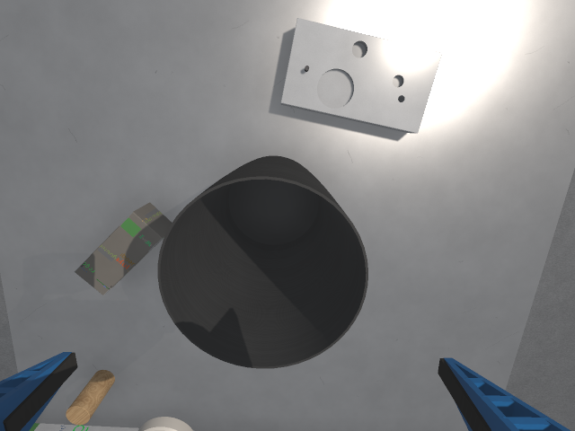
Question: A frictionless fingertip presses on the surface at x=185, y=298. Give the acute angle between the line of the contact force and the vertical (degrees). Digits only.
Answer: 90

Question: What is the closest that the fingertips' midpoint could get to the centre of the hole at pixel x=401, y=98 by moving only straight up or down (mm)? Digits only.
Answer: 163

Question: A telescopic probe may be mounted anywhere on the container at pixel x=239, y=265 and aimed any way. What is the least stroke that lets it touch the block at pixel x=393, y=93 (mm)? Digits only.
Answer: 55

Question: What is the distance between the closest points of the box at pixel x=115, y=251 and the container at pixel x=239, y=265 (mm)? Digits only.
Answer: 68

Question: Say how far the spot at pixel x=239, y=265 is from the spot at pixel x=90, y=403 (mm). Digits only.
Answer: 286

